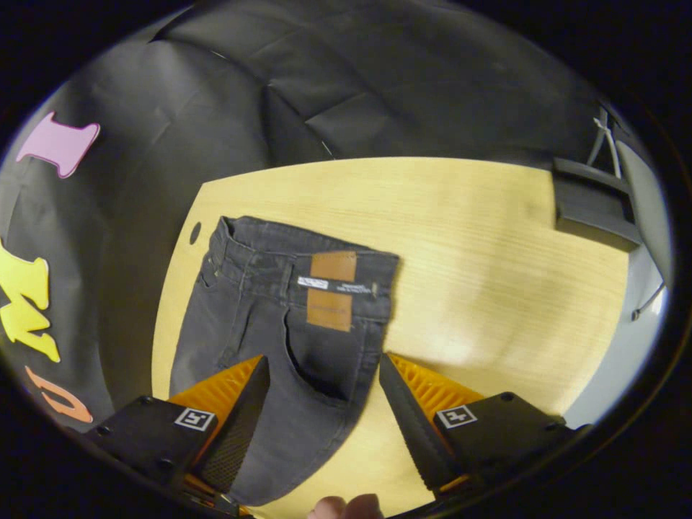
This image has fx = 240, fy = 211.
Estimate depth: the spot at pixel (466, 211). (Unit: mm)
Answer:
138
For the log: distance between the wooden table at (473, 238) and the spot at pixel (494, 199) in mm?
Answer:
36
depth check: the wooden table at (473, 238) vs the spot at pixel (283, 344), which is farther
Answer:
spot at pixel (283, 344)
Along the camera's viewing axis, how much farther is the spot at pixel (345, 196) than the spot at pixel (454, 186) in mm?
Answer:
52
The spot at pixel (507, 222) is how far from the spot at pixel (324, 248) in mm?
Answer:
141
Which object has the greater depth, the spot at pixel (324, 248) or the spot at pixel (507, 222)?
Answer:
spot at pixel (324, 248)
